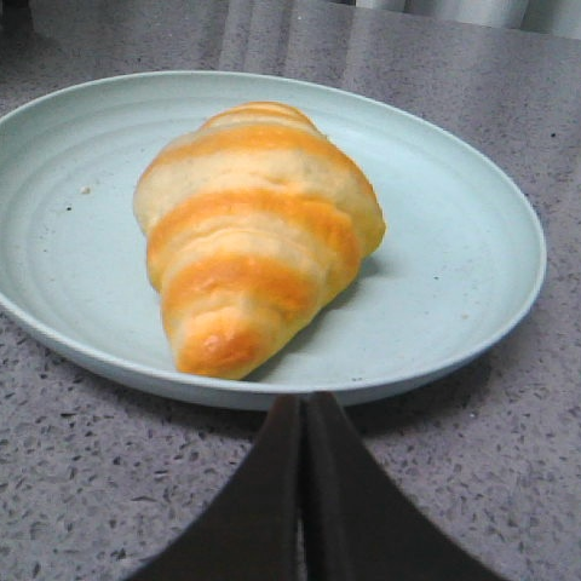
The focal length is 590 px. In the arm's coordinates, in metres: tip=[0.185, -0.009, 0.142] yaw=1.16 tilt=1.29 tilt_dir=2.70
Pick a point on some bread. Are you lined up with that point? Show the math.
Bread: at (251, 230)
Going straight down, the gripper lands at: (301, 544)
Offset right in the image ≈ -0.018 m
Offset up in the image ≈ 0.069 m
Image right, in the arm's axes = (cos(yaw), sin(yaw)) = (cos(1.16), sin(1.16)) = (0.399, 0.917)
Image up, in the arm's axes = (-sin(yaw), cos(yaw)) = (-0.917, 0.399)
Move = offset right × image right + offset up × image up = -0.018 × (0.399, 0.917) + 0.069 × (-0.917, 0.399) = (-0.070, 0.011) m
New position = tip + move = (0.185, -0.009) + (-0.070, 0.011) = (0.115, 0.002) m
Length of the move = √((-0.070)² + 0.011²) = 0.071 m
Lined up (within 0.02 m)? 0.071 ≥ 0.02, so no
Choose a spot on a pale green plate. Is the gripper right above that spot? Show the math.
Pale green plate: at (452, 304)
Going straight down, the gripper lands at: (301, 544)
Offset right in the image ≈ 0.054 m
Offset up in the image ≈ 0.087 m
Image right, in the arm's axes = (cos(yaw), sin(yaw)) = (cos(1.16), sin(1.16)) = (0.399, 0.917)
Image up, in the arm's axes = (-sin(yaw), cos(yaw)) = (-0.917, 0.399)
Move = offset right × image right + offset up × image up = 0.054 × (0.399, 0.917) + 0.087 × (-0.917, 0.399) = (-0.058, 0.084) m
New position = tip + move = (0.185, -0.009) + (-0.058, 0.084) = (0.127, 0.075) m
Length of the move = √((-0.058)² + 0.084²) = 0.102 m
Lined up (within 0.02 m)? 0.102 ≥ 0.02, so no
